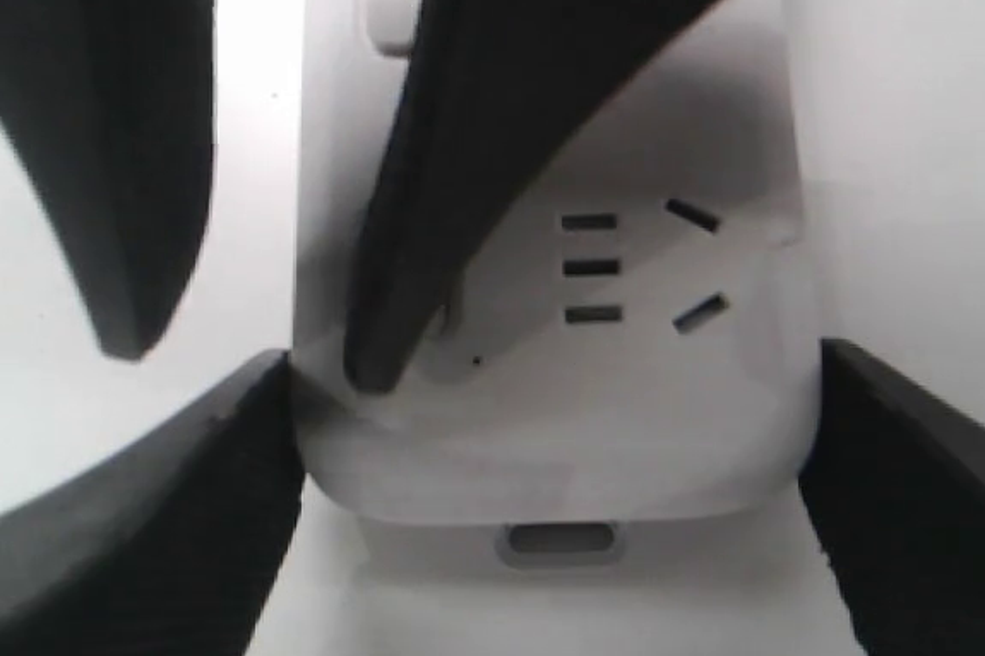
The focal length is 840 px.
Prompt: Gripper needs to face the power strip at (x=566, y=427). What's the shift across and up/down? (in centimeters) Number only. Count right and up as positive.
Response: (0.1, 0.8)

Prompt: I need to line up with the end socket at (x=626, y=262). How far sideways? (in centimeters) Number only. Count right as positive.
Response: 0.9

Prompt: how much up/down does the arm need to go, in the end effector's frame, to face the end socket at (x=626, y=262) straight on
(in centimeters) Number only. Positive means up.
Response: 2.6

